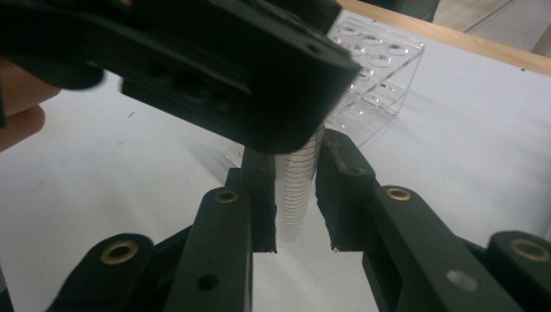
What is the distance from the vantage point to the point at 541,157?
0.780ft

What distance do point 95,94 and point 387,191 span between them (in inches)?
13.20

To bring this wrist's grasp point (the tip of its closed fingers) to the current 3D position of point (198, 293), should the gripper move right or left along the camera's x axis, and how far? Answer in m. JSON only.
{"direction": "left", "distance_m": 0.022}

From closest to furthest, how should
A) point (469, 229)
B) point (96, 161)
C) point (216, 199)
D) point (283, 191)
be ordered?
point (216, 199) → point (283, 191) → point (469, 229) → point (96, 161)

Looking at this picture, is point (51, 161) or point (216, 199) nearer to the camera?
point (216, 199)

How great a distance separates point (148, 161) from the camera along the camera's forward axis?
24.2 cm

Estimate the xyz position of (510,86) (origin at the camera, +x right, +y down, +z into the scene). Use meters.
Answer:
(0.257, -0.076, 0.307)

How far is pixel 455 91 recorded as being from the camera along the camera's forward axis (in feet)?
0.994

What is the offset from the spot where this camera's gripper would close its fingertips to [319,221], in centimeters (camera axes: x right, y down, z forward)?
(2.3, 4.1, 9.0)

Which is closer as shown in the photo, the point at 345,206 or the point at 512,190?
the point at 345,206

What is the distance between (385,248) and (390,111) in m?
0.233

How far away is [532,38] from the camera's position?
73.78 inches

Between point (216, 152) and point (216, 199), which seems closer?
point (216, 199)

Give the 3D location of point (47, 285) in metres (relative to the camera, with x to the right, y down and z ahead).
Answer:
(-0.143, 0.081, 0.176)

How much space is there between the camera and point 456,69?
331 millimetres

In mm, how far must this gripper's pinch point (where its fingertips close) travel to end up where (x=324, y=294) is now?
98

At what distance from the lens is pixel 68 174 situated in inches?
9.22

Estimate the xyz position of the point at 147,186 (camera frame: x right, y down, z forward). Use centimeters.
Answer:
(-10.2, 2.5, 22.5)

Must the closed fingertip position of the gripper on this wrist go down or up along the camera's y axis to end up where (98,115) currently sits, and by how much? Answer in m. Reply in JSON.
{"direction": "up", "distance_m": 0.048}

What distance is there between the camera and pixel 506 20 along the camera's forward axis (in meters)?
2.071

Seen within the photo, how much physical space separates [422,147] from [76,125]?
12.89 inches

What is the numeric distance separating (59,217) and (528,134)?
1.312 feet

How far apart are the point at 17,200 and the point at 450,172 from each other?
1.129 ft

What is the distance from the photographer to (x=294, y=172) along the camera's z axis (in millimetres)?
95

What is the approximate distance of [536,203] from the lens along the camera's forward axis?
0.208 meters

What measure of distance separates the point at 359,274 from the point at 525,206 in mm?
140

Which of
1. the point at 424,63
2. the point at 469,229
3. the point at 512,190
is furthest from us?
the point at 424,63
